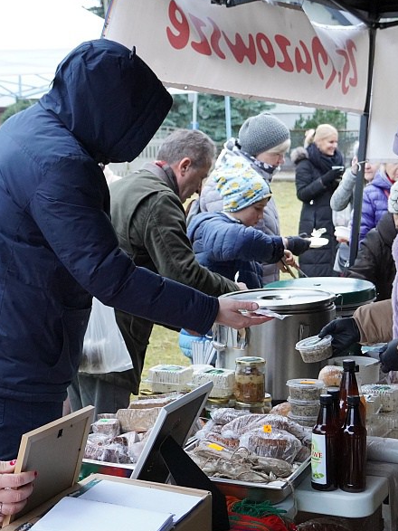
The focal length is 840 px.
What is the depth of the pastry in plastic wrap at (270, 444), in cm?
230.3
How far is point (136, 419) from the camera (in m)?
2.49
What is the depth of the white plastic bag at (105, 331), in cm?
360.0
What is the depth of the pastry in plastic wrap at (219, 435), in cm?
240.2
